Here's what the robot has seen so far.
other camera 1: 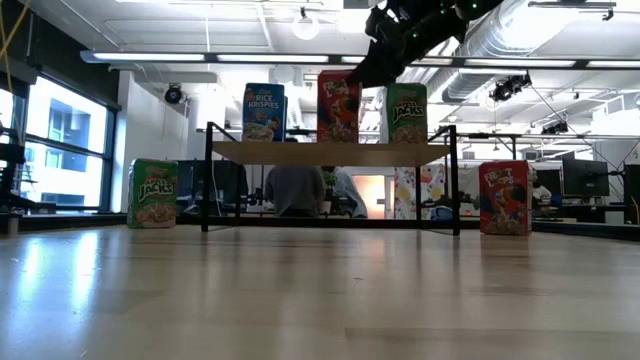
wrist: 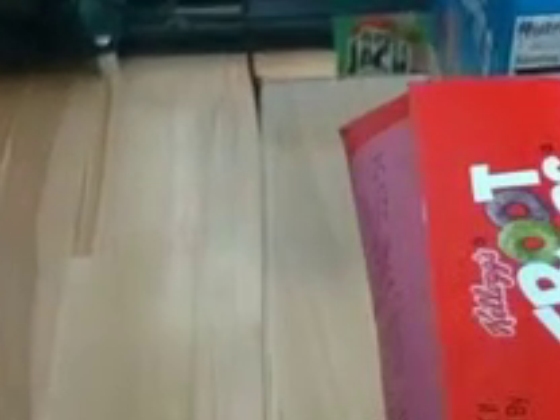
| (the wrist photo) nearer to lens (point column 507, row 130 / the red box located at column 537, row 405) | the red box located at column 537, row 405 |
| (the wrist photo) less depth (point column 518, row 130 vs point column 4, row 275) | point column 518, row 130 |
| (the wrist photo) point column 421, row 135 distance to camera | 11.0 centimetres |
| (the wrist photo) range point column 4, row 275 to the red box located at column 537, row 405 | 44.0 centimetres |
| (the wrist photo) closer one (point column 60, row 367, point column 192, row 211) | point column 60, row 367 |
